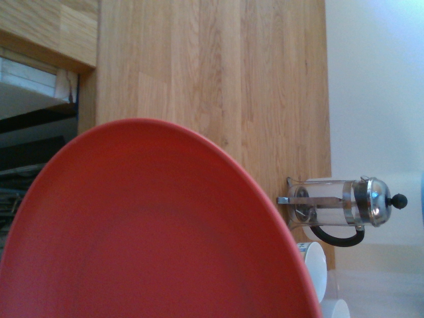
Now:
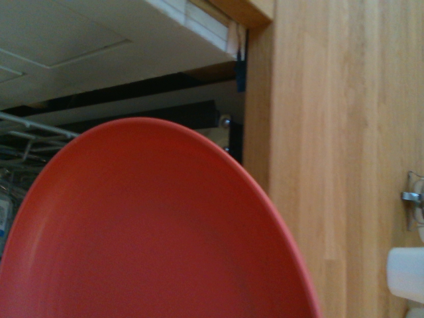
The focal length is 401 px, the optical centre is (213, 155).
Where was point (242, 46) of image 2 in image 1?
[74, 89]
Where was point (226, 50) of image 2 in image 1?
[54, 95]
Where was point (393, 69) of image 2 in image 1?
[263, 87]
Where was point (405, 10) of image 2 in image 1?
[280, 30]
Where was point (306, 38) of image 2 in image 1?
[140, 78]
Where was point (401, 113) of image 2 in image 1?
[275, 126]
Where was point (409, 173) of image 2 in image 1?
[287, 179]
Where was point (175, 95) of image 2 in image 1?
[36, 128]
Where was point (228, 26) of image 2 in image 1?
[56, 73]
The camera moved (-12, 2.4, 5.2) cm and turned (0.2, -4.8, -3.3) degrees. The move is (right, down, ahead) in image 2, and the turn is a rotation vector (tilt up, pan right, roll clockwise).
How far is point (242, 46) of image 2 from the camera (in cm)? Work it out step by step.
In image 1: (74, 89)
Lens distortion: small
With the camera's turn undone = (74, 89) rotated by (-0.2, 4.8, 3.3) degrees = (115, 85)
Shift in x = 115 - 242 = -127 px
Pixels from centre = 115 - 213 = -98 px
Depth = (focal length * move right - pixels from centre * move ahead) / shift = (401 * (-12) - (-98) * 5.2) / (-127) = (-4812 - (-509.6)) / (-127) = -4302.4 / (-127) = 33.9 cm
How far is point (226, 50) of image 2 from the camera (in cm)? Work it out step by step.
In image 1: (54, 95)
Lens distortion: small
With the camera's turn undone = (54, 95) rotated by (-0.2, 4.8, 3.3) degrees = (95, 90)
Shift in x = 95 - 226 = -131 px
Pixels from centre = 95 - 213 = -118 px
Depth = (focal length * move right - pixels from centre * move ahead) / shift = (401 * (-12) - (-118) * 5.2) / (-131) = (-4812 - (-613.6)) / (-131) = -4198.4 / (-131) = 32.0 cm
